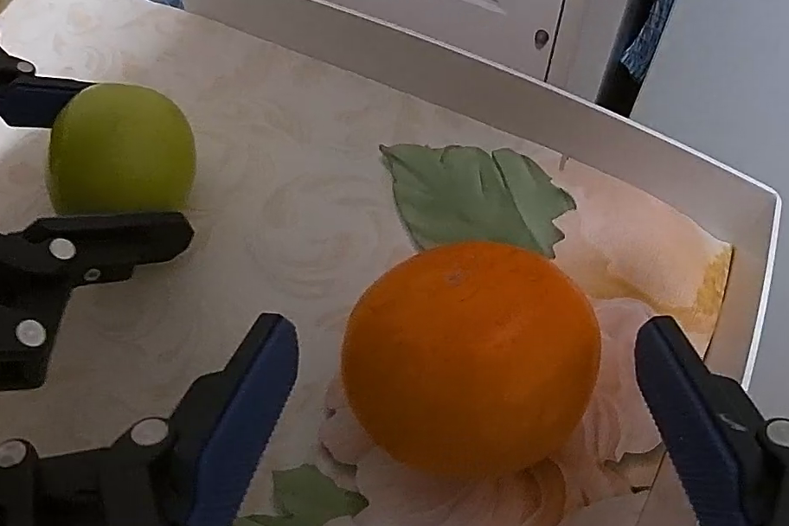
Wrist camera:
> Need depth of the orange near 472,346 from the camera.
It's about 0.099 m away.
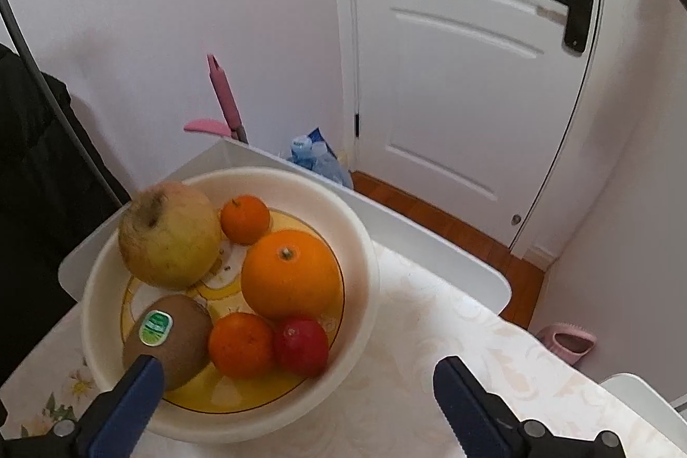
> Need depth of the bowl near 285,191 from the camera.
It's about 0.229 m away.
